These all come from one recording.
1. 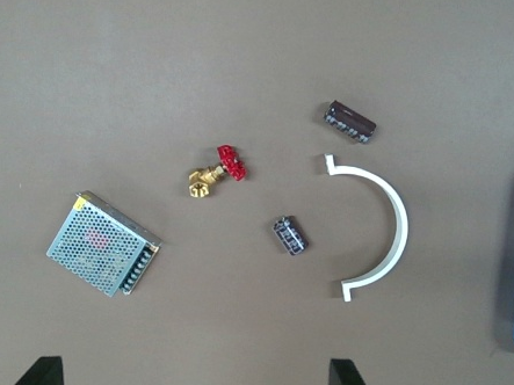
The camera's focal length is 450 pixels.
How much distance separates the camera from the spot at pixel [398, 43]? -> 582 mm
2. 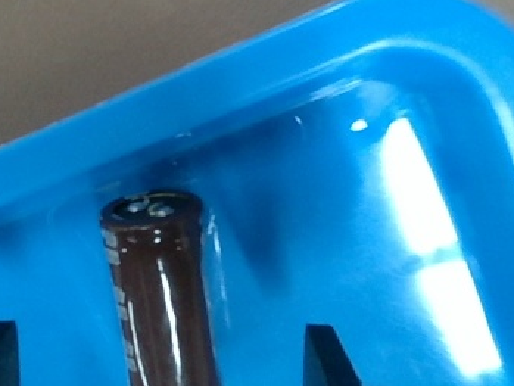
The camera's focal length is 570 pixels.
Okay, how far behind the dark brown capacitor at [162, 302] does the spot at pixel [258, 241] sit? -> 24 mm
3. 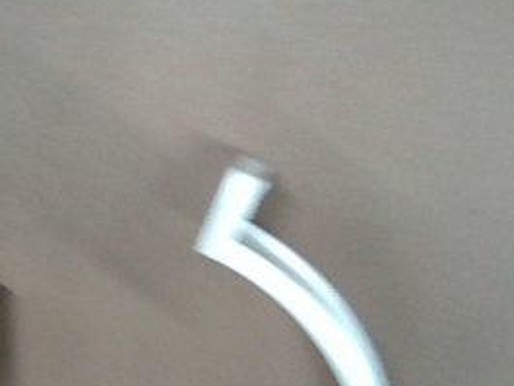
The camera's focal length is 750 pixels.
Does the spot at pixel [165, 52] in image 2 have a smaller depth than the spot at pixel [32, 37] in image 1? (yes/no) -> yes
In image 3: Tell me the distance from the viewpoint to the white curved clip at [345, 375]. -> 211 mm
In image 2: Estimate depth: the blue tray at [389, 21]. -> 124 mm
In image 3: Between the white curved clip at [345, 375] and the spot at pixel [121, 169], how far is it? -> 89 mm
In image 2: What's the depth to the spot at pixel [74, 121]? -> 132 mm
